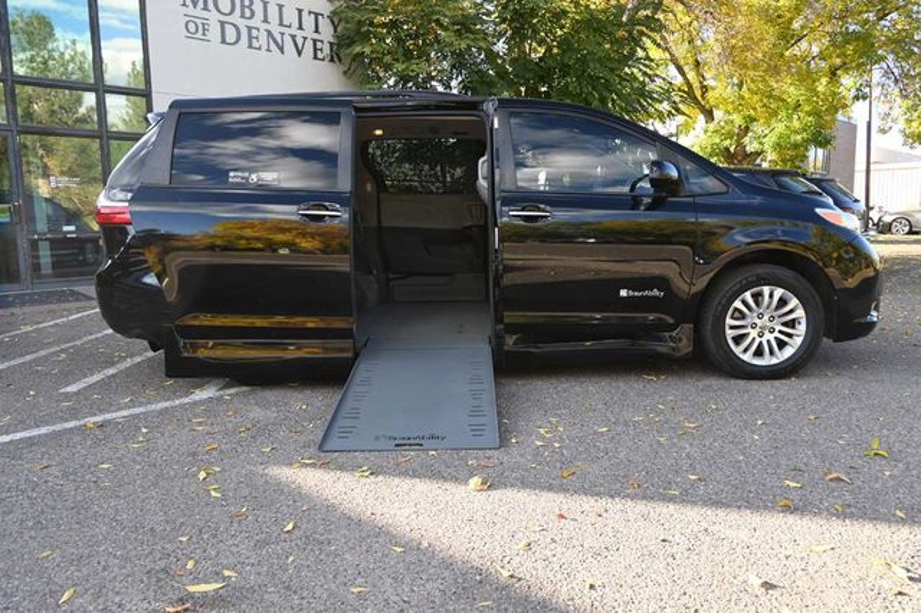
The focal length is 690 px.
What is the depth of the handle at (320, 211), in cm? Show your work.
Edge pixels: (297, 211), (343, 211)
Actual size ≈ 26.3 cm
Apparent size = 343 - 297 = 46 px
Distance = focal length × actual size / apparent size = 690 × 26.3 / 46 = 394.5 cm
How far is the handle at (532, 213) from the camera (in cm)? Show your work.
Edge pixels: (507, 213), (552, 213)
Actual size ≈ 26.2 cm
Apparent size = 552 - 507 = 45 px
Distance = focal length × actual size / apparent size = 690 × 26.2 / 45 = 401.7 cm
